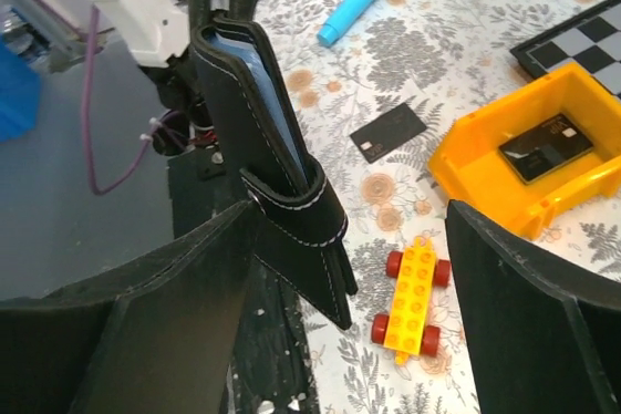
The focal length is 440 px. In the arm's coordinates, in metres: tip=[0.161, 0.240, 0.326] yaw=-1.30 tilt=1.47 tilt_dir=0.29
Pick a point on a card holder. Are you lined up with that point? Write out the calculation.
Card holder: pixel (271, 169)
Going straight down, the gripper lands at: (421, 355)
Error right in the image: about -0.016 m
Error up in the image: about -0.002 m
Image right, in the arm's axes = (cos(yaw), sin(yaw)) = (cos(-1.30), sin(-1.30)) = (0.267, -0.964)
Image up, in the arm's axes = (-sin(yaw), cos(yaw)) = (0.964, 0.267)
Move = error right * image right + error up * image up = -0.016 * (0.267, -0.964) + (-0.002) * (0.964, 0.267) = (-0.006, 0.015) m
Goal = tip + move = (0.161, 0.240) + (-0.006, 0.015) = (0.155, 0.255) m
Length of the move = sqrt((-0.006)^2 + 0.015^2) = 0.016 m
Lined up (within 0.02 m)? 0.016 < 0.02, so yes
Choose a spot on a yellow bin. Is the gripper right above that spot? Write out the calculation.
Yellow bin: pixel (468, 165)
Going straight down, the gripper lands at: (421, 355)
Error right in the image: about 0.069 m
Error up in the image: about 0.199 m
Image right, in the arm's axes = (cos(yaw), sin(yaw)) = (cos(-1.30), sin(-1.30)) = (0.267, -0.964)
Image up, in the arm's axes = (-sin(yaw), cos(yaw)) = (0.964, 0.267)
Move = error right * image right + error up * image up = 0.069 * (0.267, -0.964) + 0.199 * (0.964, 0.267) = (0.210, -0.013) m
Goal = tip + move = (0.161, 0.240) + (0.210, -0.013) = (0.371, 0.227) m
Length of the move = sqrt(0.210^2 + (-0.013)^2) = 0.210 m
Lined up (within 0.02 m)? 0.210 >= 0.02, so no
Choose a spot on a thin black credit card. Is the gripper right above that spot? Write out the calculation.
Thin black credit card: pixel (400, 125)
Going straight down, the gripper lands at: (421, 355)
Error right in the image: about -0.005 m
Error up in the image: about 0.268 m
Image right, in the arm's axes = (cos(yaw), sin(yaw)) = (cos(-1.30), sin(-1.30)) = (0.267, -0.964)
Image up, in the arm's axes = (-sin(yaw), cos(yaw)) = (0.964, 0.267)
Move = error right * image right + error up * image up = -0.005 * (0.267, -0.964) + 0.268 * (0.964, 0.267) = (0.257, 0.076) m
Goal = tip + move = (0.161, 0.240) + (0.257, 0.076) = (0.418, 0.316) m
Length of the move = sqrt(0.257^2 + 0.076^2) = 0.268 m
Lined up (within 0.02 m)? 0.268 >= 0.02, so no
